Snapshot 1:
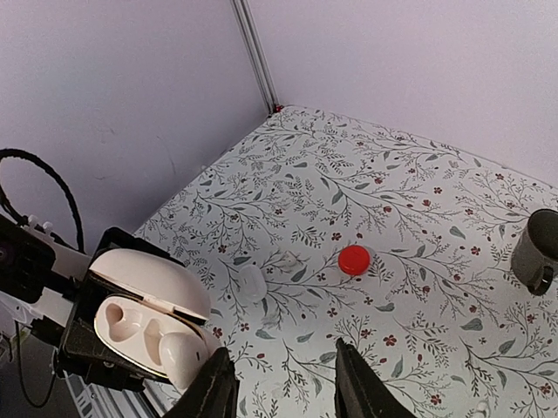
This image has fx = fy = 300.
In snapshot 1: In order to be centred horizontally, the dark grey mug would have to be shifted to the left.
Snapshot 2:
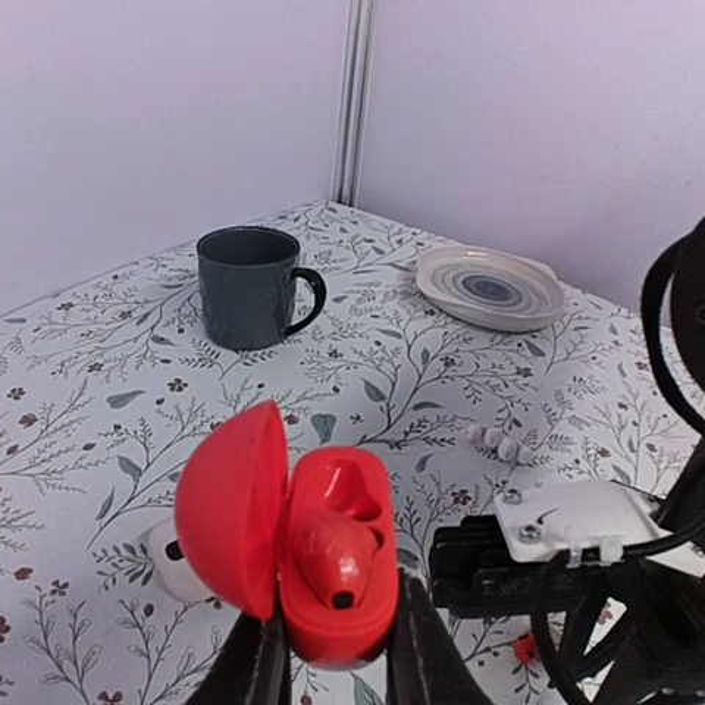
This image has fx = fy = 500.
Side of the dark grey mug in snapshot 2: left.
